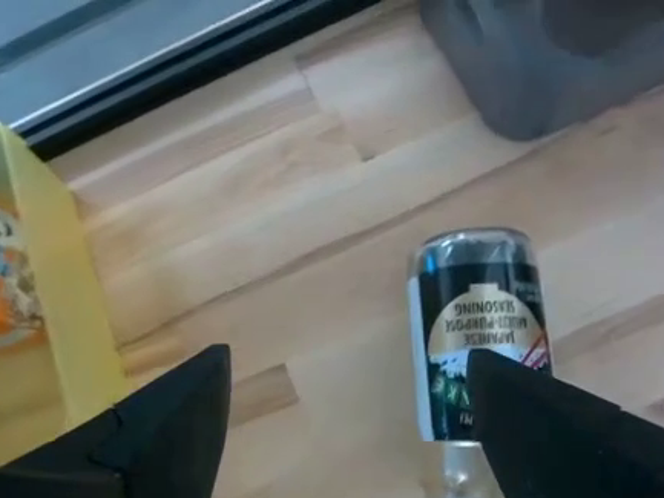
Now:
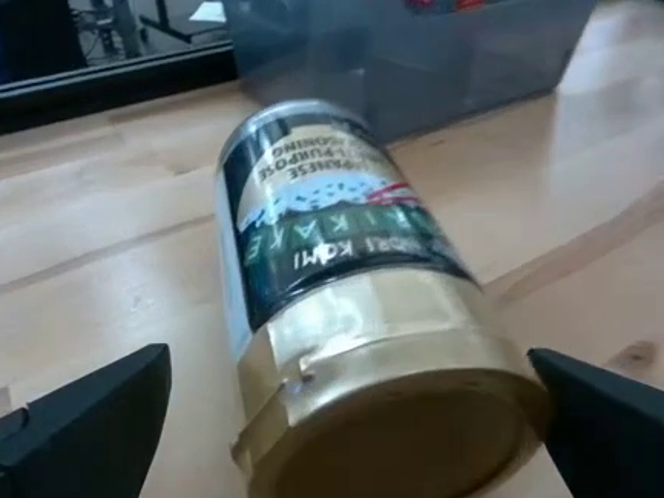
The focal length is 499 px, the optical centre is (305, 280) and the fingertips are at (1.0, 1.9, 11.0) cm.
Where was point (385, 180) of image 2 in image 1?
[523, 350]
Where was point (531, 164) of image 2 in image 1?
out of view
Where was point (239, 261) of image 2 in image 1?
[428, 382]
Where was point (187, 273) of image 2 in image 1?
[382, 283]
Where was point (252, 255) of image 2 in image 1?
[436, 388]
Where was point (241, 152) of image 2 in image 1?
[435, 282]
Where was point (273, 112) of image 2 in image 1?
[462, 240]
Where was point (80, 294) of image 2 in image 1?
[314, 292]
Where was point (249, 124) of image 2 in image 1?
[441, 246]
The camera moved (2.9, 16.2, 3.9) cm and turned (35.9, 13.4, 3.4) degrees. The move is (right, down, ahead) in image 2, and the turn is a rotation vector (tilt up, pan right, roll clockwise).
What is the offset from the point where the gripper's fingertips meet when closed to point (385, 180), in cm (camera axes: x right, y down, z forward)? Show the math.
Match in image 1: (523, 350)
Lens distortion: small
With the camera's turn undone = (523, 350) rotated by (-35.9, -13.4, -3.4) degrees = (456, 718)
Parallax in y = 718 - 180 = 538 px
Pixels from centre = 718 - 280 = 438 px
Depth = (focal length × move down - pixels from centre × move ahead) / parallax = (499 × 16.2 - 438 × 3.9) / 538 = (8083.8 - 1708.2) / 538 = 6375.6 / 538 = 11.9 cm
Right of the camera = (x - centre x) × depth / focal length = (385 - 305) × 11.9 / 499 = 1.9 cm
Down from the camera = (y - centre y) × depth / focal length = (180 - 280) × 11.9 / 499 = -2.4 cm
Offset = (right, down, depth) - fingertips = (1.9, -2.4, 11.9) - (1.0, 1.9, 11.0) = (0.9, -4.3, 0.9) cm
Between the fingers? no
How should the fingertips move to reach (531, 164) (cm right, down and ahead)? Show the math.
Match in image 1: out of view, so can't triangulate
Depth ≈ 23.5 cm
Right of the camera ≈ 10.8 cm
Down from the camera ≈ -5.5 cm
Offset = (right, down, depth) - fingertips = (10.8, -5.5, 23.5) - (1.0, 1.9, 11.0) = (9.8, -7.4, 12.5) cm
Between the fingers? no
